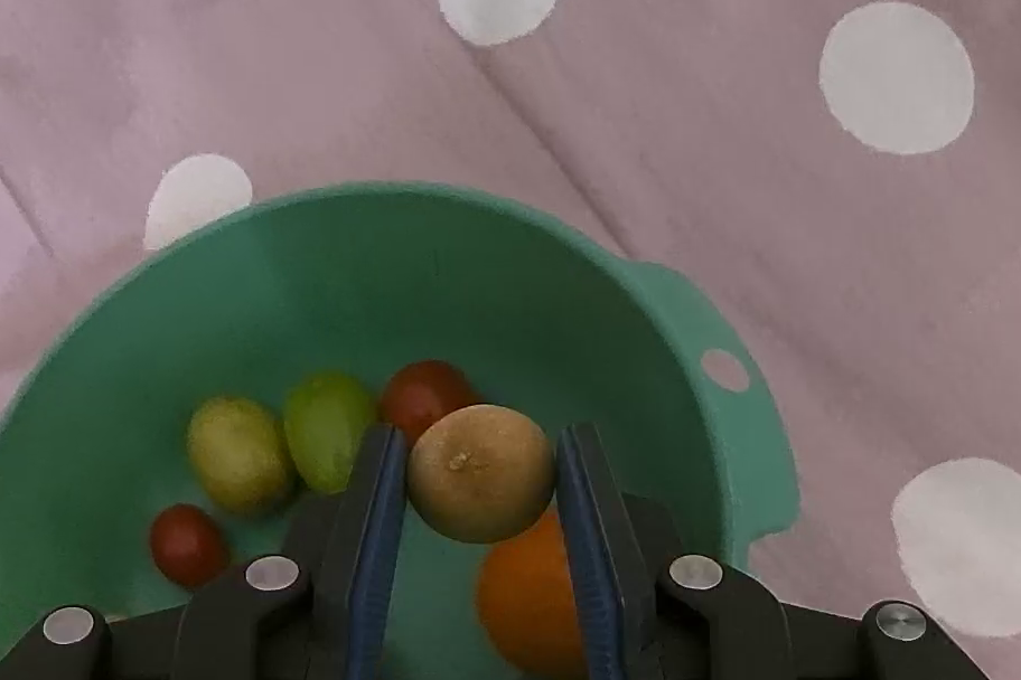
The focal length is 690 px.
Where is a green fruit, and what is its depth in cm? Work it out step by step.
Pixel: (327, 415)
Opposite edges: (301, 477), (346, 374)
Apparent size = √((346 − 301)² + (477 − 374)²) = 112 px
True size ≈ 3.5 cm
Depth = focal length × true size / apparent size = 690 × 3.5 / 112 = 21.6 cm
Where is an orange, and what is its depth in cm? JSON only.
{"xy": [526, 612], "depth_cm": 14.4}
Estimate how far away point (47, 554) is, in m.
0.170
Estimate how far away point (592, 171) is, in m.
0.292
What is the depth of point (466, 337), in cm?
21.1
